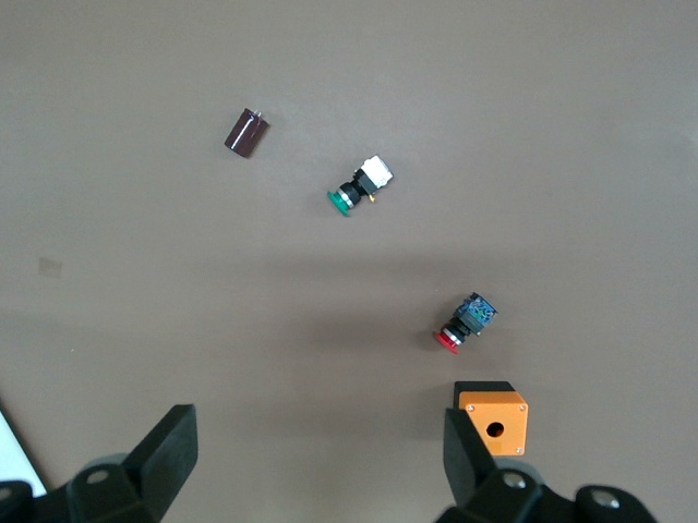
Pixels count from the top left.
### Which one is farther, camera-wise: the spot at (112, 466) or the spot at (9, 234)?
The spot at (9, 234).

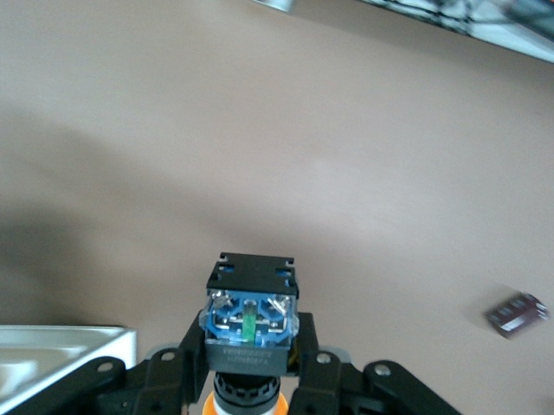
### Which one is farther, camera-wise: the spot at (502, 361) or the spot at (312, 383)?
The spot at (502, 361).

